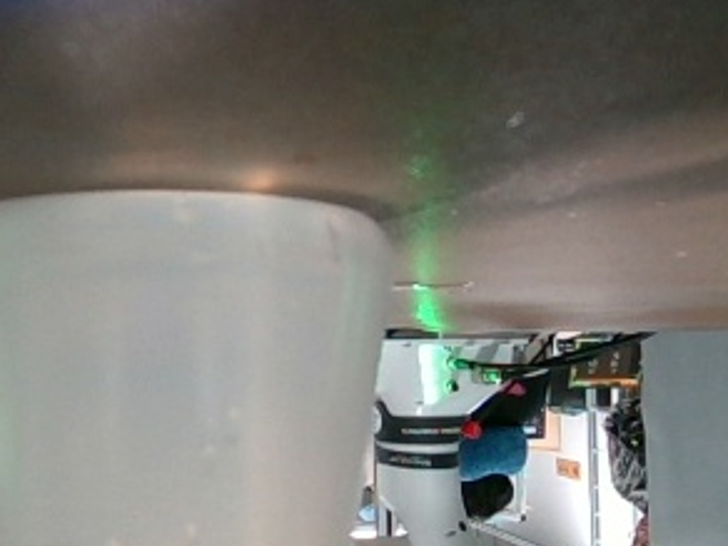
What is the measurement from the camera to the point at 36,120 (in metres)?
0.08

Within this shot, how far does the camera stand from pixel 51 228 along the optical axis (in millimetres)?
106

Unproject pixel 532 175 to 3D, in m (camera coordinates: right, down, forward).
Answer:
(0.019, -0.011, 0.113)

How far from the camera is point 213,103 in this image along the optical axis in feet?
0.26

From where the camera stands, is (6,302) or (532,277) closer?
(6,302)

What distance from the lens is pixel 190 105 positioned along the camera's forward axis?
3.15 inches

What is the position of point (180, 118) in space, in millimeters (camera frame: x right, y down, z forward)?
(-16, -14, 84)

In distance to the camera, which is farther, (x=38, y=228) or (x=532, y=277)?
(x=532, y=277)

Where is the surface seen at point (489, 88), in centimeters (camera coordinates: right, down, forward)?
(1.0, -1.5, 8.0)

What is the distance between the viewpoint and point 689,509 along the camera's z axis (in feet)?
6.85

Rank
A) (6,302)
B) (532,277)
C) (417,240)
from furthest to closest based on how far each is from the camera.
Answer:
(532,277), (417,240), (6,302)

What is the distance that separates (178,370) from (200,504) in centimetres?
1.6

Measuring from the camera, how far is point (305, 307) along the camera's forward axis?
0.372ft

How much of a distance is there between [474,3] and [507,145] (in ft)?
0.12

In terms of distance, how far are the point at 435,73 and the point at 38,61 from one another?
0.03 metres

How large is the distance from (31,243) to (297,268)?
0.03 metres

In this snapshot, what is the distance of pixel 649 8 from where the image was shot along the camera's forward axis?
65 mm

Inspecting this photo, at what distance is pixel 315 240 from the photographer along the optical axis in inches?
4.48

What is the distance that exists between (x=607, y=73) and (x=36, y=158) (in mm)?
55

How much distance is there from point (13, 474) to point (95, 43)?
0.204 feet

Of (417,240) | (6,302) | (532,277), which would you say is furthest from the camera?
(532,277)

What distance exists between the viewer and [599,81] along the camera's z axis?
7.9 cm

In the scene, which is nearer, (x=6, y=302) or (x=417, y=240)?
(x=6, y=302)
